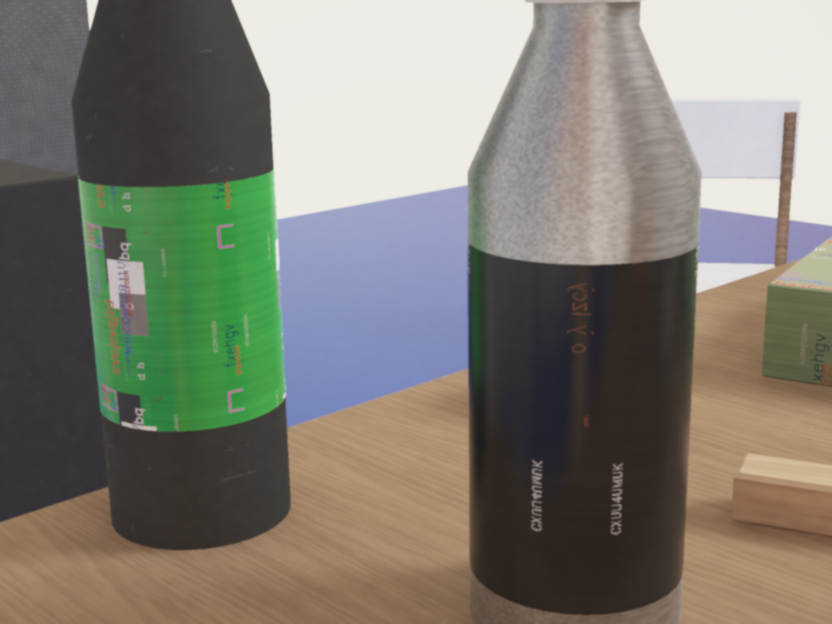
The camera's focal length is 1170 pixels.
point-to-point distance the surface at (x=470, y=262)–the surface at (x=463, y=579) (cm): 10.4
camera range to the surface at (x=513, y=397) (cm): 28.8
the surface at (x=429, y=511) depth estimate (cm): 39.1
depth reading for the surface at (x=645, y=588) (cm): 29.9
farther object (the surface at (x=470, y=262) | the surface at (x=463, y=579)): surface at (x=463, y=579)
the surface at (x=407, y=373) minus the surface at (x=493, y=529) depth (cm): 318.1
